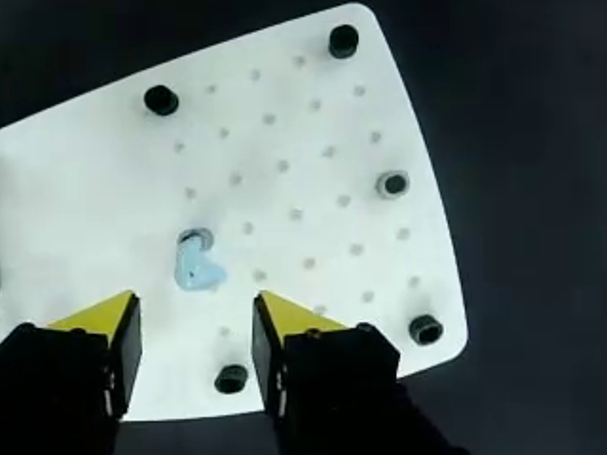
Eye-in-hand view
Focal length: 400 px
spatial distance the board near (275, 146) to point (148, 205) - 59 mm
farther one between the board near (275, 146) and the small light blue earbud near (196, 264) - the board
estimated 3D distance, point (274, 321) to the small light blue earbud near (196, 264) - 46 mm
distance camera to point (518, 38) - 162 mm
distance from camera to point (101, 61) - 165 mm
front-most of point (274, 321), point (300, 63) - point (274, 321)
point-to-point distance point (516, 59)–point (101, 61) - 204 mm
